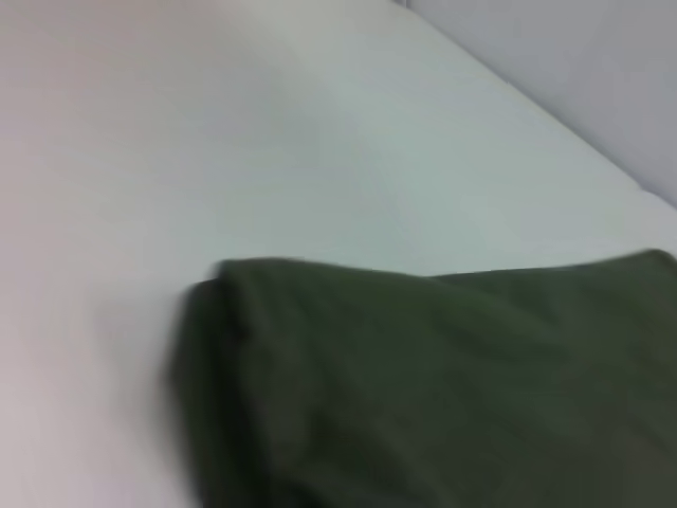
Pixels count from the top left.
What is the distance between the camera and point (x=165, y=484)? 23.0 centimetres
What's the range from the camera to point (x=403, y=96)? 74.9 centimetres
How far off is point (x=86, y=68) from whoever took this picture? 46.4 centimetres
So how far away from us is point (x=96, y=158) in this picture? 37.7 centimetres
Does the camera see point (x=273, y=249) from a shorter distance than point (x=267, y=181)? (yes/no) yes
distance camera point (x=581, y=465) 33.4 centimetres
